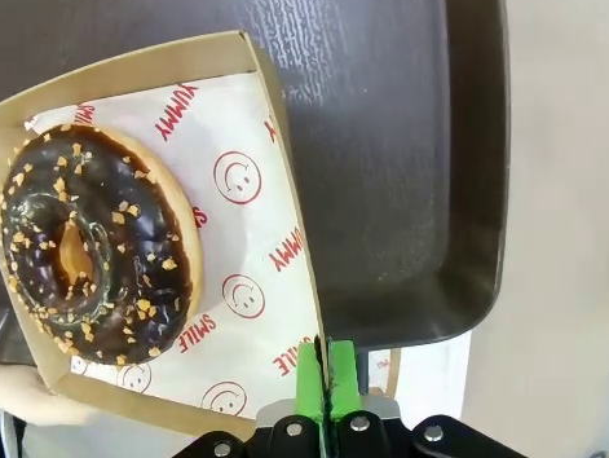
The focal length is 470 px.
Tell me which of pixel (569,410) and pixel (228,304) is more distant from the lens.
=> Pixel (569,410)
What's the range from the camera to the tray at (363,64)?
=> 8.6 inches
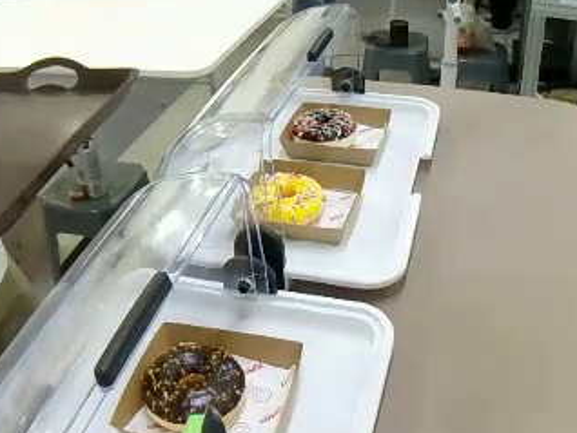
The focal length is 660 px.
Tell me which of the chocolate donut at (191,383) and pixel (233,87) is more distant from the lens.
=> Pixel (233,87)
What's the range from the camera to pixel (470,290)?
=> 27.2 inches
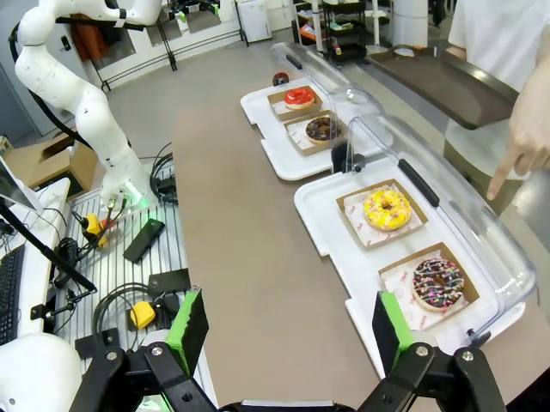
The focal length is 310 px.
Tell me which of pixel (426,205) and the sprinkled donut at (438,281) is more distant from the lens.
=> Pixel (426,205)
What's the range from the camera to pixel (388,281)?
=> 20.5 inches
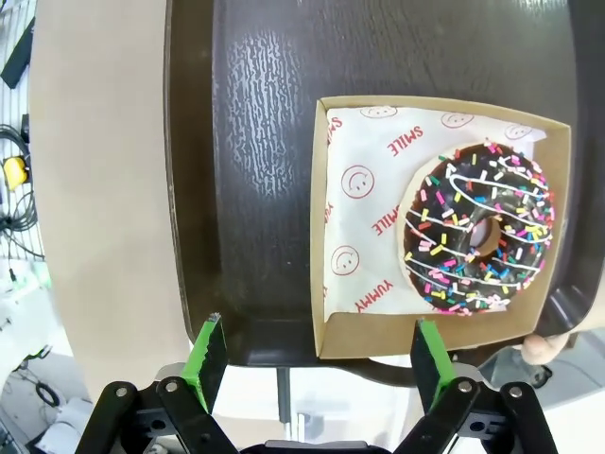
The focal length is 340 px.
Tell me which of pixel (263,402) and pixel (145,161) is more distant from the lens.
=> Pixel (263,402)
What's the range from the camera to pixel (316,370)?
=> 18.5 inches
